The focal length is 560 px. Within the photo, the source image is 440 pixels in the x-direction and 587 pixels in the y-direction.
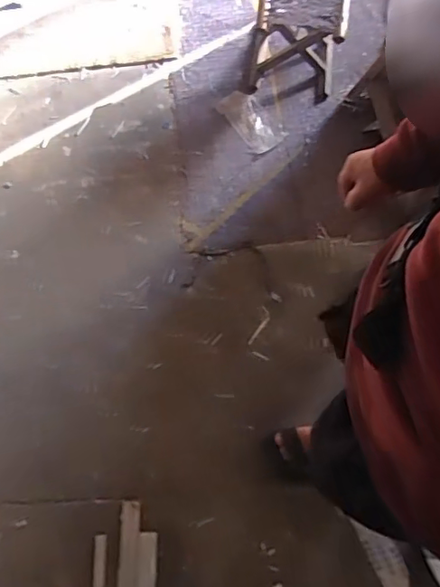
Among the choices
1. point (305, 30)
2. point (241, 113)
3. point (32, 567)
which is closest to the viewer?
point (32, 567)

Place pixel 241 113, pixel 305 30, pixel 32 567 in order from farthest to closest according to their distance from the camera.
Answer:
1. pixel 241 113
2. pixel 305 30
3. pixel 32 567

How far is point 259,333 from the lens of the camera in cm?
137.8

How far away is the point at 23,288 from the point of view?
141.0 centimetres

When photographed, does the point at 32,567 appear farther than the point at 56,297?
No

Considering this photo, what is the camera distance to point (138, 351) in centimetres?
136.8

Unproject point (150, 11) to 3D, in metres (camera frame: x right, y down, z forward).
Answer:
(-0.216, -0.876, 1.635)

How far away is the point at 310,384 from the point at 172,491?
1.277 feet

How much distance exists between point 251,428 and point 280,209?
1.797 ft

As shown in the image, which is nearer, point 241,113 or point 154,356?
point 154,356

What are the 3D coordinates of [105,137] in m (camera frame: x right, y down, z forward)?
(-0.325, -0.440, 1.532)

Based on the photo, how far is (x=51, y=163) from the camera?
1501 mm

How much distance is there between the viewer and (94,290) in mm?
1411

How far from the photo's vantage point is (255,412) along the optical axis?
4.425ft

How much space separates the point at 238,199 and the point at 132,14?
701mm

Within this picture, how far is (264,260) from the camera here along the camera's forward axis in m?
1.428

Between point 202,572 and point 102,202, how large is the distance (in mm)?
884

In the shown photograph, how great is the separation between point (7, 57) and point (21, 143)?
11.70 inches

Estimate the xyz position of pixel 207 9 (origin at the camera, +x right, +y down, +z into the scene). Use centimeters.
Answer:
(-3.8, -88.9, 165.5)

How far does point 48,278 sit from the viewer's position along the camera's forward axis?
1416mm

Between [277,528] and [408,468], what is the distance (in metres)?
0.841

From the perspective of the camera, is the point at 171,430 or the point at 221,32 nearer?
the point at 171,430

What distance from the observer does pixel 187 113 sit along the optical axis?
5.130ft
